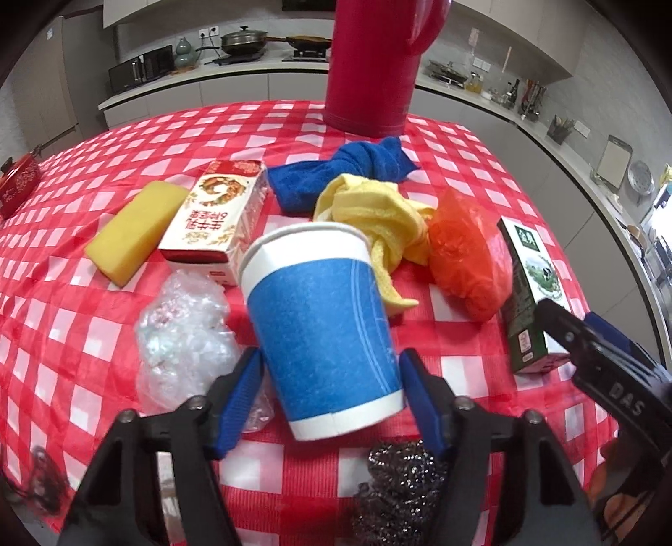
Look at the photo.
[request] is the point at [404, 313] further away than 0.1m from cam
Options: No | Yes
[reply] Yes
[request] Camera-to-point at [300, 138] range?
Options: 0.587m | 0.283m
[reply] 0.283m
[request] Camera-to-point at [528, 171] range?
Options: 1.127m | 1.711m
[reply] 1.127m
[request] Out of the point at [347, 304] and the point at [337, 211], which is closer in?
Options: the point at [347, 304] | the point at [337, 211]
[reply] the point at [347, 304]
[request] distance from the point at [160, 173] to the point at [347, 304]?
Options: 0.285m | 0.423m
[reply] 0.285m
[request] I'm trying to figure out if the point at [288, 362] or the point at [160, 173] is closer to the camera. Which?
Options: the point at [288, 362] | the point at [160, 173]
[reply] the point at [288, 362]
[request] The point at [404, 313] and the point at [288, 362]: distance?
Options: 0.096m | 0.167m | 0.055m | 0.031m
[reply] 0.096m
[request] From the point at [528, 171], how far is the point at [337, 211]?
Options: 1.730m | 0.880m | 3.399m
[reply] 1.730m
